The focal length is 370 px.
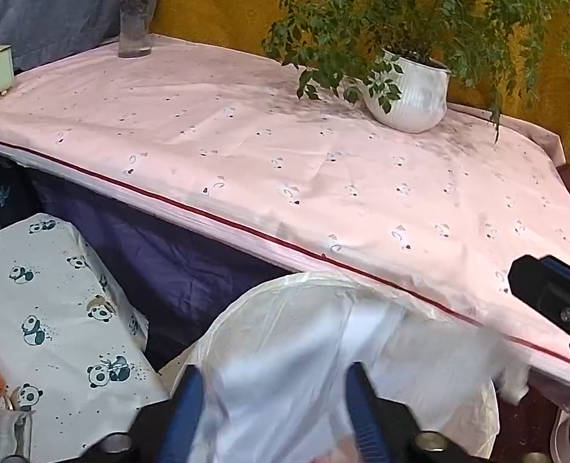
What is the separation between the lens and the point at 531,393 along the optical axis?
1.887 feet

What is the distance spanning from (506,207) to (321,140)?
301mm

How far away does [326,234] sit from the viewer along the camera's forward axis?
355 millimetres

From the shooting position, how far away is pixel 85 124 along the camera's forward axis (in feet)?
1.61

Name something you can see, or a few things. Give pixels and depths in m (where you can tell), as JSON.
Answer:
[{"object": "flower vase", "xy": [136, 8], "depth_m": 0.840}, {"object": "potted plant", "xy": [406, 94], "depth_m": 0.586}, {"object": "white plastic sheet", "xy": [272, 415]}, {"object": "lined trash bin", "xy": [475, 426], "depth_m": 0.250}, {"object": "pink-sheeted bed", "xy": [272, 173], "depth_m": 0.444}]

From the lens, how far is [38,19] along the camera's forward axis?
73.7 cm

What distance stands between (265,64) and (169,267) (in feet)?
1.89

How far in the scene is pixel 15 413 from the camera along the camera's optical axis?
0.656ft

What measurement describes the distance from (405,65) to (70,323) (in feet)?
1.97

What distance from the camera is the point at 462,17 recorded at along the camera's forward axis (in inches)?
19.68

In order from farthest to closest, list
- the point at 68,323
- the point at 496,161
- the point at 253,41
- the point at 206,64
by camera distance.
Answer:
the point at 253,41, the point at 206,64, the point at 496,161, the point at 68,323

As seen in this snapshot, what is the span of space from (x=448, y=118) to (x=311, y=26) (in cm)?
41.8

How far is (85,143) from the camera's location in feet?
1.41

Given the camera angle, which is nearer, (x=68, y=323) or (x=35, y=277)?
(x=68, y=323)

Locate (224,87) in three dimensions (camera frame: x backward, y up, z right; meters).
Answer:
(-0.686, 0.285, -0.116)

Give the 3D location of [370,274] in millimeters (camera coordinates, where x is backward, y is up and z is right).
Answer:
(-341, -39, 81)

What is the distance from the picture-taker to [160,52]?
36.86 inches

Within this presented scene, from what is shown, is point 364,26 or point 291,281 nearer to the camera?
point 291,281
